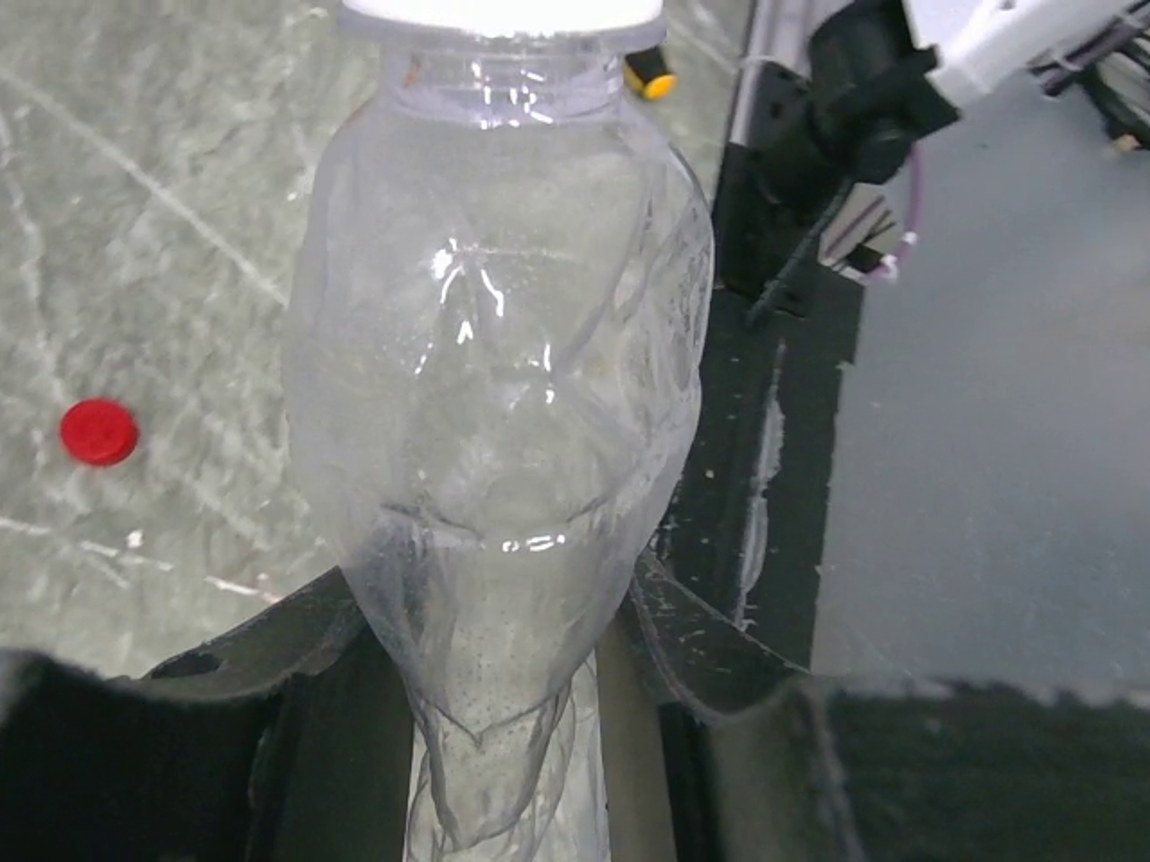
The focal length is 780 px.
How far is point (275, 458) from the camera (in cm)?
39.4
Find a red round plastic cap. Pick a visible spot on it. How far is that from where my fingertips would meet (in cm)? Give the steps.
Where the fingertips would meet: pixel (517, 527), depth ≈ 14.9 cm
Red round plastic cap: pixel (99, 430), depth ≈ 36.2 cm
Ahead = object depth - fingertip depth = 36.2 - 14.9 = 21.3 cm
Right of the fingertips ≈ -20.5 cm
Down from the fingertips ≈ -2.0 cm
Total distance = √(ahead² + right² + down²) = √(21.3² + (-20.5)² + (-2.0)²) = 29.6 cm
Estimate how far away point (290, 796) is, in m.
0.07
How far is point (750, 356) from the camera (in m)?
0.51
